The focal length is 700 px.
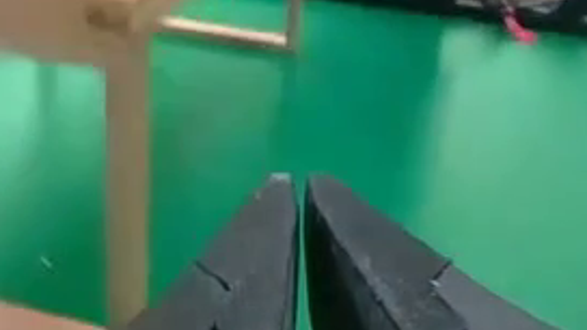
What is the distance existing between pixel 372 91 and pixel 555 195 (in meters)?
0.167

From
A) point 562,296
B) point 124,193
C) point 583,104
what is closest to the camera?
point 124,193

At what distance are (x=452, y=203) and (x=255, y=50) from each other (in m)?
0.258

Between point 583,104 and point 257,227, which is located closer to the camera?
point 257,227

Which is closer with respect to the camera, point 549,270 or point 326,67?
point 549,270

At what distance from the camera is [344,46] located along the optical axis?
64.8 cm

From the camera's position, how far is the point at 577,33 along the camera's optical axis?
2.473 feet

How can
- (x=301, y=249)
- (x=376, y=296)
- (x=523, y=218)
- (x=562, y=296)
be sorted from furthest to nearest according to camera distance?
(x=523, y=218)
(x=562, y=296)
(x=301, y=249)
(x=376, y=296)

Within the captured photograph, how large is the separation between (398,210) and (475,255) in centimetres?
5.2

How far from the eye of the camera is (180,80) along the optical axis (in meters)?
0.558

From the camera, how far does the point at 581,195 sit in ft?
1.532

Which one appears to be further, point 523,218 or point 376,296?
point 523,218

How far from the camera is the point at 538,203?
452 millimetres

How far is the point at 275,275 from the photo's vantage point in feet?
0.242

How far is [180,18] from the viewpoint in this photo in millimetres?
655

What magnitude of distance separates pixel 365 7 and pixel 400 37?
8.8 cm

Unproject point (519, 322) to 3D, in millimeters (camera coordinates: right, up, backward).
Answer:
(20, -14, -66)

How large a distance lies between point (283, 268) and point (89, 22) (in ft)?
0.538

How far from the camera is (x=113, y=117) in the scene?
0.236 meters

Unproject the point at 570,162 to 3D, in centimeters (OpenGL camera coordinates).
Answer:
(19.1, 0.3, -50.2)

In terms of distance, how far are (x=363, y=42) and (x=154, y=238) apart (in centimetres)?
34.8

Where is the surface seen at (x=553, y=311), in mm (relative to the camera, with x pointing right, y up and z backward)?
(128, -71, -367)

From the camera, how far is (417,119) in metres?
0.536
